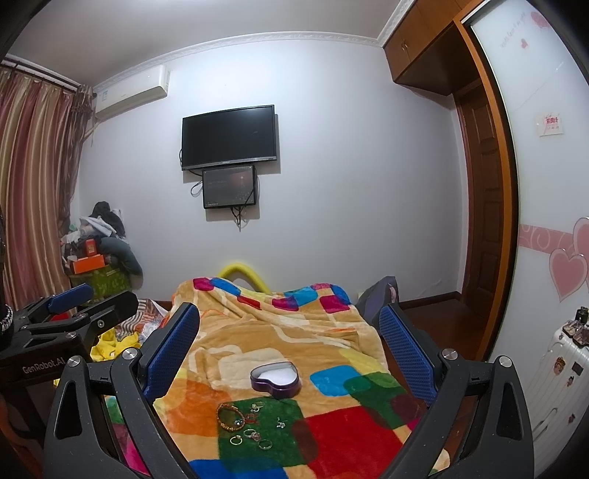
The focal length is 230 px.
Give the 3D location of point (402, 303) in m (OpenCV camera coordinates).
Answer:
(1.035, 0.533, 1.807)

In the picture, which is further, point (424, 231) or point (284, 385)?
point (424, 231)

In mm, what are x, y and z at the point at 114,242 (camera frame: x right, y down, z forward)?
(-1381, -14, 1439)

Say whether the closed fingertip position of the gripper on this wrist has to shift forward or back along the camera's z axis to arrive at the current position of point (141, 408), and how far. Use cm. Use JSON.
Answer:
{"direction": "back", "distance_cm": 8.3}

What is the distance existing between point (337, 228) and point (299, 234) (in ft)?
0.948

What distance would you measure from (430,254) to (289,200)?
4.345 ft

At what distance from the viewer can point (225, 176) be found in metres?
1.532

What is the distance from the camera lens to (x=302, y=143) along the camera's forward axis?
1575 millimetres

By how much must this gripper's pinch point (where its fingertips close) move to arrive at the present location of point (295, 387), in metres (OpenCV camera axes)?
(0.015, 0.238, 0.243)

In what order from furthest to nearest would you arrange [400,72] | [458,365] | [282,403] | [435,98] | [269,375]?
[435,98], [400,72], [269,375], [282,403], [458,365]

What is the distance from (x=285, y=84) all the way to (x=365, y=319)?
6.190 feet

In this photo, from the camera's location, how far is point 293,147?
1.579 meters

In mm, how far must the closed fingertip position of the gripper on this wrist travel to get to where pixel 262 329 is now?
527

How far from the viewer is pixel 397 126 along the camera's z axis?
1552 millimetres

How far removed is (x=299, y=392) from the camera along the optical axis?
1.251 ft

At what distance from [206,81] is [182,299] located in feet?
5.670

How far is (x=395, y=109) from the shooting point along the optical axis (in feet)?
5.008

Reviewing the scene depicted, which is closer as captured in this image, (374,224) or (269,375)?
(269,375)

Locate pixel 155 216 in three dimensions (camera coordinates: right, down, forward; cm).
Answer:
(-108.3, -22.3, 164.0)

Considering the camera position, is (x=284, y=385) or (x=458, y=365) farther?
(x=284, y=385)

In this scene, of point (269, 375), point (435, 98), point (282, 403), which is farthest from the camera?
point (435, 98)

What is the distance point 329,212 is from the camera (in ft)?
5.435

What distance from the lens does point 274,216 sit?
165.8 centimetres

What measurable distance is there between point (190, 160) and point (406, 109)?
6.060 ft

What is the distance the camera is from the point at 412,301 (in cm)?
179.9

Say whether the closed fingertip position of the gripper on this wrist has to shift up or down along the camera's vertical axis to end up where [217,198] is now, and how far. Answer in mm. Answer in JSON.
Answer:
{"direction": "up", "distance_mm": 362}

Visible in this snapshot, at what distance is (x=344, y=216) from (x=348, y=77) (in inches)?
47.53
